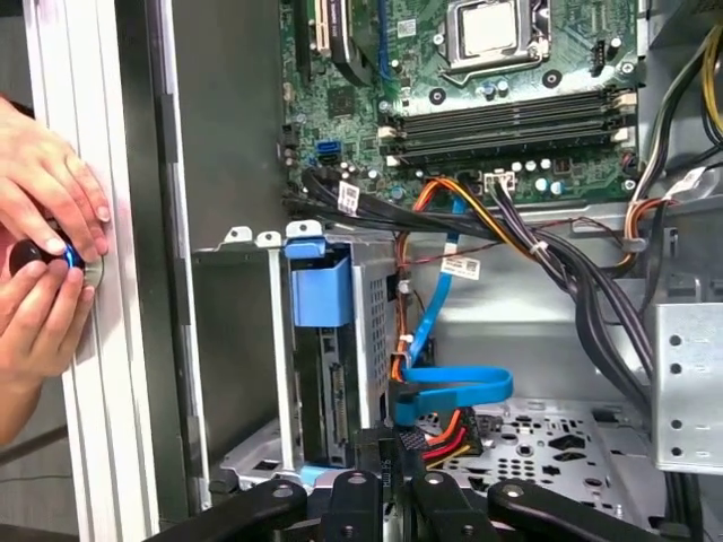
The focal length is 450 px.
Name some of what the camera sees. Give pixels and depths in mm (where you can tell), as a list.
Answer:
- disk [337, 401]: 210 mm
- blue flat cable [452, 385]

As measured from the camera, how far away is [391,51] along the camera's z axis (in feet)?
1.064

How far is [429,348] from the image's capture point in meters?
0.308

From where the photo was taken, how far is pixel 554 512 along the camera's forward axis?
0.335 feet

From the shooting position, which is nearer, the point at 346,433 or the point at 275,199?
the point at 346,433

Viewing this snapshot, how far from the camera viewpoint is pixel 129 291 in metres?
0.442

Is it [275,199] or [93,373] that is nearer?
[275,199]

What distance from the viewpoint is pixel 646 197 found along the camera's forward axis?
27.6 cm

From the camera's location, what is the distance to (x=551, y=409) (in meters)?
0.323

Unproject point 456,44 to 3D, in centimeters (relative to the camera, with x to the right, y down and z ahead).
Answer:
(6.7, -16.0, 30.5)

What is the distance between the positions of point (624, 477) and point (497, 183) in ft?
0.574

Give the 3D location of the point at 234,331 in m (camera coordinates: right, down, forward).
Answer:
(-0.077, 0.033, 0.276)

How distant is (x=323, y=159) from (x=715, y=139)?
244 millimetres

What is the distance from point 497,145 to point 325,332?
0.175 metres

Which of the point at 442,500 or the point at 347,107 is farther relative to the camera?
the point at 347,107

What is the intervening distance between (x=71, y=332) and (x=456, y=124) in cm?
40.3

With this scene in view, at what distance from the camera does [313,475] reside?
0.205 meters

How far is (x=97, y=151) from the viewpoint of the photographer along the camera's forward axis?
17.33 inches
